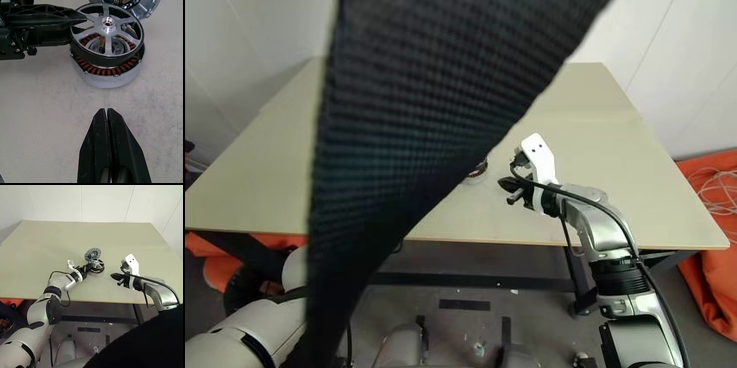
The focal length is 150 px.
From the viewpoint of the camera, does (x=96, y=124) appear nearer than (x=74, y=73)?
Yes

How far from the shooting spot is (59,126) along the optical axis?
171 mm

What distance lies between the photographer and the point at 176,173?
140 millimetres

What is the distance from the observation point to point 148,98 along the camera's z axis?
0.602 feet

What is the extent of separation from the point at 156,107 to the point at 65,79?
12.0 centimetres

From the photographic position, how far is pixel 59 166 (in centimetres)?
14.8

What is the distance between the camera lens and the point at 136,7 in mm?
177

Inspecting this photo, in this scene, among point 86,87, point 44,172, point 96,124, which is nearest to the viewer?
point 96,124

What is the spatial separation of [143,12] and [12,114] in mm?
200

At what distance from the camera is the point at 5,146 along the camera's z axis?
160 millimetres

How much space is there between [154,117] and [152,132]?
1.7 cm

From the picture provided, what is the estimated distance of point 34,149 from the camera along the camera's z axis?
15.8cm

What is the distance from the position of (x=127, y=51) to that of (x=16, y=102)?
14.8 cm

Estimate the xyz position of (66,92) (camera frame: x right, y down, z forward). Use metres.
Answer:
(-0.032, 0.002, 0.195)

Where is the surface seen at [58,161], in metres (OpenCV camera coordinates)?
(-0.033, 0.070, 0.150)

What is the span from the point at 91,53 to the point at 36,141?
0.361ft

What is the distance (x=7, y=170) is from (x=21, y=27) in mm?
138

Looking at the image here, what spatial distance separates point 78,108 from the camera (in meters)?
0.181

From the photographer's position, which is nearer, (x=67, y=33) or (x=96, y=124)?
(x=96, y=124)

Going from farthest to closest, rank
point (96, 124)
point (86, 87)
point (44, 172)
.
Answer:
point (86, 87) → point (44, 172) → point (96, 124)

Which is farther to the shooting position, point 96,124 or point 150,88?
point 150,88

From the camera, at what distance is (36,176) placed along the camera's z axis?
5.62 inches

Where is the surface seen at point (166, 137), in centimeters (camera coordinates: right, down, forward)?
(7.8, 4.8, 15.8)
